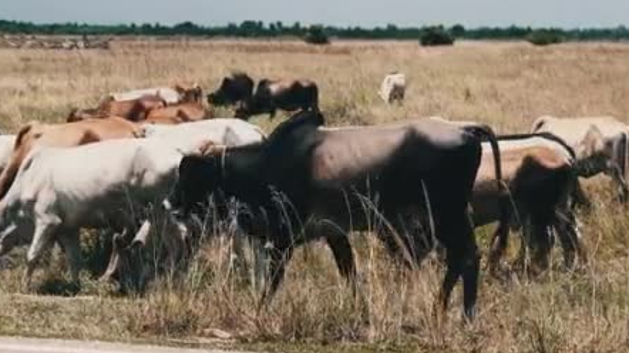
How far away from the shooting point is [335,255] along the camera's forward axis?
399 inches

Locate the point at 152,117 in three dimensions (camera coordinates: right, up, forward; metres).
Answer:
(-2.43, 0.89, 17.77)

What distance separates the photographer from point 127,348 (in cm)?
742

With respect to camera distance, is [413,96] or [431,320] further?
[413,96]

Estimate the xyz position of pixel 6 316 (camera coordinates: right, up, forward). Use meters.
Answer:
(-2.21, -1.01, 8.52)

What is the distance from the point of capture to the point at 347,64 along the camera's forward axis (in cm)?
5499

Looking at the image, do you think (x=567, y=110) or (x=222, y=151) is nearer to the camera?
(x=222, y=151)

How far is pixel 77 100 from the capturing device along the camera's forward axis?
3208 cm

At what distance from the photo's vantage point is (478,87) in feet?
123

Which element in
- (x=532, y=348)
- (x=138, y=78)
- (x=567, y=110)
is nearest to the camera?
(x=532, y=348)

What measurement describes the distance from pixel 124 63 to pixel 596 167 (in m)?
36.9

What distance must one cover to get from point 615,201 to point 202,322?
867 centimetres

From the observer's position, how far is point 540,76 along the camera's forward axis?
153ft

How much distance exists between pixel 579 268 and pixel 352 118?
17742 millimetres

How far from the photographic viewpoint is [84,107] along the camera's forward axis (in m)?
29.8

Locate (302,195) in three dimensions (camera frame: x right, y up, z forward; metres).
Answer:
(-0.10, -0.16, 9.67)

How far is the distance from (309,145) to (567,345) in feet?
11.0

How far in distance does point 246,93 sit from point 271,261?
24.3 meters

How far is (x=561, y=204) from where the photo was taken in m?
12.0

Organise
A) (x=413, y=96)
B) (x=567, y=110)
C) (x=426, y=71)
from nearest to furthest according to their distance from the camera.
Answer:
1. (x=567, y=110)
2. (x=413, y=96)
3. (x=426, y=71)

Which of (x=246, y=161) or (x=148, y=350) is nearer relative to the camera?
(x=148, y=350)

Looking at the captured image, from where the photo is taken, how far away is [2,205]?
12.1 meters

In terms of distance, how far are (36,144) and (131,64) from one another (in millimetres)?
36282
